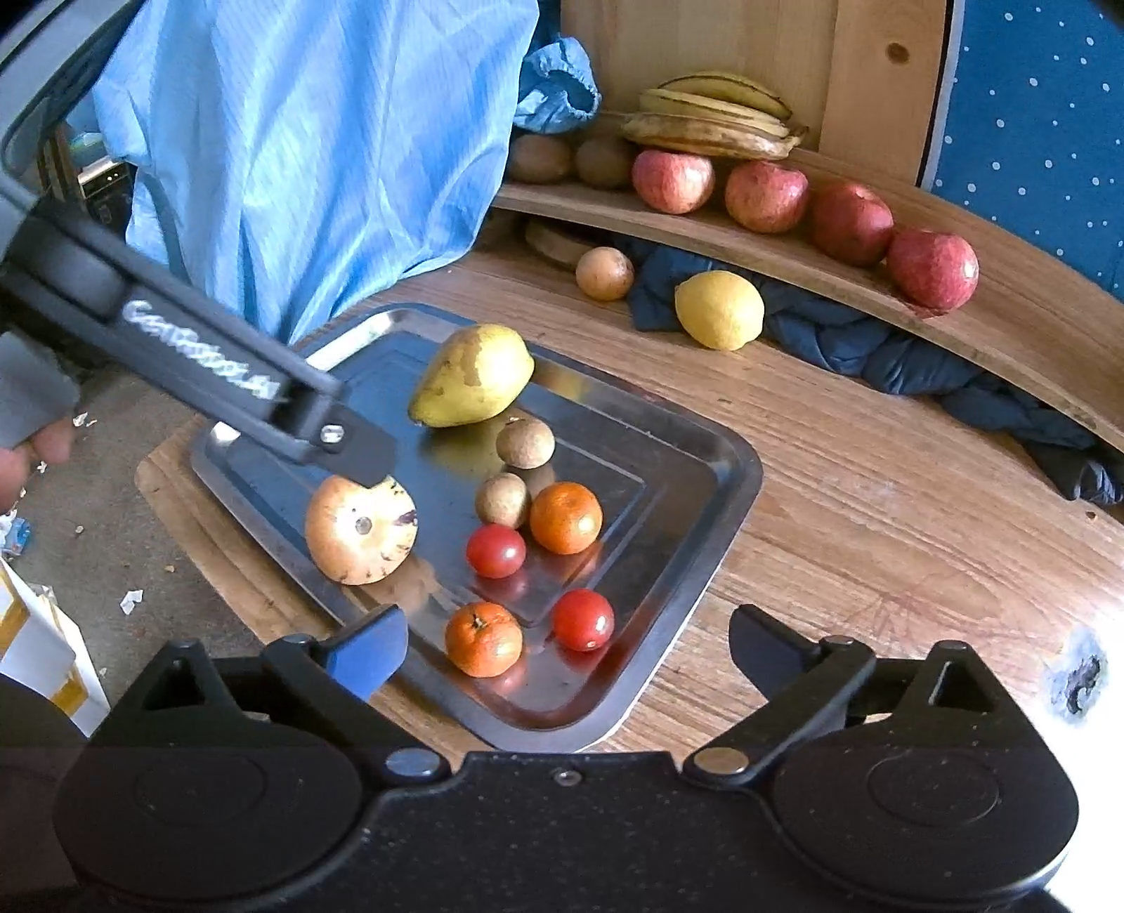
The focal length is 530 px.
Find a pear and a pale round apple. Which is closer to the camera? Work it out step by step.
Pear: at (482, 366), depth ≈ 26.4 cm
Pale round apple: at (603, 274), depth ≈ 37.8 cm
Compare the depths: 26.4 < 37.8
Closer: pear
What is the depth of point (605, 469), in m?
0.273
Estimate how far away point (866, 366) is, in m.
0.328
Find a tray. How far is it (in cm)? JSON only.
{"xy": [673, 480], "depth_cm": 26.7}
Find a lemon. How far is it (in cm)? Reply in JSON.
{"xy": [720, 305], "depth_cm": 31.8}
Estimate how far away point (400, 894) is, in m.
0.035
